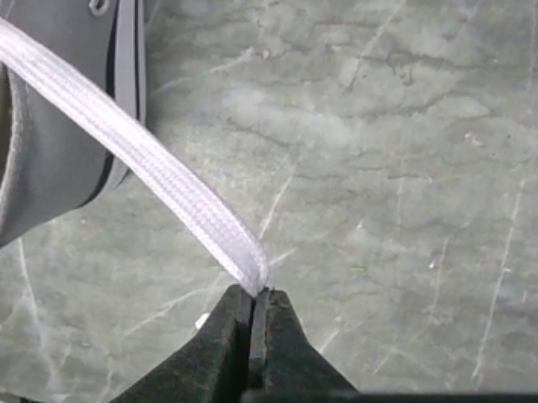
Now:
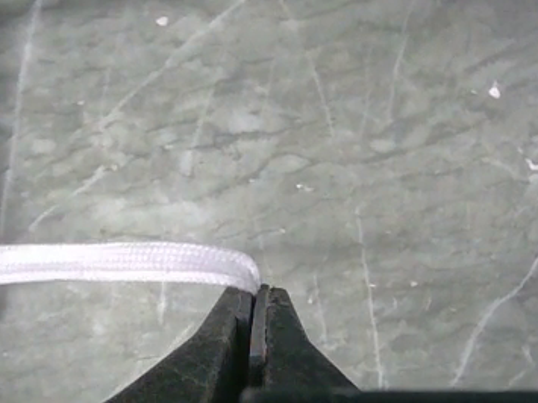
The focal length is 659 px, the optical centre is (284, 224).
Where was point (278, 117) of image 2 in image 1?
[472, 50]
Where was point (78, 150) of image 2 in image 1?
[230, 22]
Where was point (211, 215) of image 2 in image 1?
[355, 139]
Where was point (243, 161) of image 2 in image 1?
[413, 89]
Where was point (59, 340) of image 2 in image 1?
[146, 224]
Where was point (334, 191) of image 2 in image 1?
[504, 153]
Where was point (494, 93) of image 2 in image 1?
out of view
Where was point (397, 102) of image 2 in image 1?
out of view
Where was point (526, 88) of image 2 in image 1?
out of view
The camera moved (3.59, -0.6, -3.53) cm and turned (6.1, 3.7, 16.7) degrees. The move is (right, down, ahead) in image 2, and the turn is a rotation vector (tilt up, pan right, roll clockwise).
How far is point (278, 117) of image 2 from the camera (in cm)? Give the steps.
Match in image 1: (472, 50)
Lens distortion: small
Corrected for the turn = (472, 50) rotated by (-6.1, -3.7, -16.7) degrees = (378, 86)
Disparity in x = 378 - 278 = 100 px
Pixels from centre = 378 - 284 = 94 px
Depth = (focal length · move right - pixels from centre · move ahead) / disparity = (659 · 3.59 - 94 · (-3.53)) / 100 = (2365.81 - (-331.82)) / 100 = 2697.63 / 100 = 27.0 cm
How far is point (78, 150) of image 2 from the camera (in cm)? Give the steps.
Match in image 1: (230, 22)
Lens distortion: small
Corrected for the turn = (230, 22) rotated by (-6.1, -3.7, -16.7) degrees = (144, 124)
Disparity in x = 144 - 78 = 66 px
Pixels from centre = 144 - 284 = -140 px
Depth = (focal length · move right - pixels from centre · move ahead) / disparity = (659 · 3.59 - (-140) · (-3.53)) / 66 = (2365.81 - 494.2) / 66 = 1871.61 / 66 = 28.4 cm
